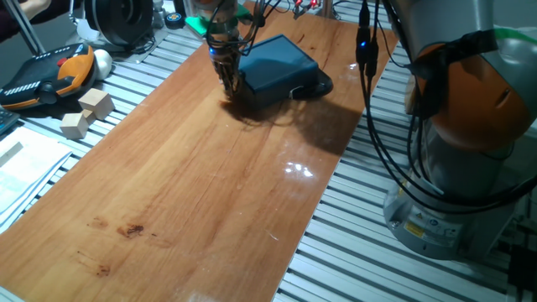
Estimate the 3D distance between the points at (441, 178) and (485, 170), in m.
0.069
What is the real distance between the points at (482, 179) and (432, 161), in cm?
8.3
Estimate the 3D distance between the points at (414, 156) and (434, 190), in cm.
7.4
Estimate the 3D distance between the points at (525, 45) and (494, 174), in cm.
21.5
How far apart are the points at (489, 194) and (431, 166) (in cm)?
10.3
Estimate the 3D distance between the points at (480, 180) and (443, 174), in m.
0.058
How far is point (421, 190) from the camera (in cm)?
69.8
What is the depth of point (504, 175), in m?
0.657
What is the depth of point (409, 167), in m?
0.728
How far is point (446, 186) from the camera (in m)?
0.663
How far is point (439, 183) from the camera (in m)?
0.669
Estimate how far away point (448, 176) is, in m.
0.663
